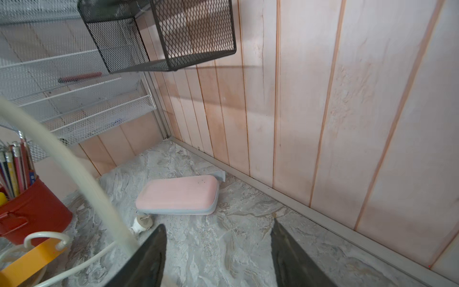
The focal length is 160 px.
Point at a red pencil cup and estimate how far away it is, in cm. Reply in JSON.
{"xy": [34, 212], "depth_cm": 31.2}
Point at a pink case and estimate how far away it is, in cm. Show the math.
Location: (182, 195)
Edges: (177, 178), (177, 214)
Apparent size = 214 - 178 = 36 px
Physical size ≈ 7.2 cm
Depth = focal length * physical size / apparent size = 160 * 7.2 / 36 = 32.0 cm
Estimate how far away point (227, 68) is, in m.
0.32
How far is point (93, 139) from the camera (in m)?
0.53
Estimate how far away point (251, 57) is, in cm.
27.7
